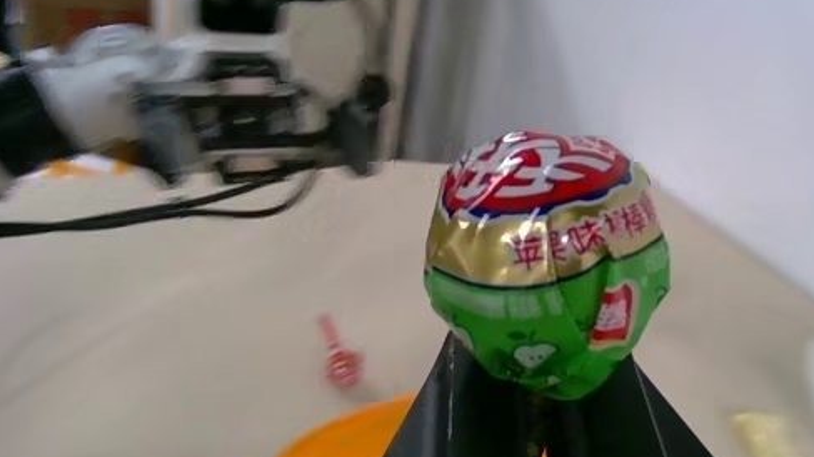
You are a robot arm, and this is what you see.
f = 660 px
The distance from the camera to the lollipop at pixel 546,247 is 6.3 cm.
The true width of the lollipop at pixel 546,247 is 2.6 cm.
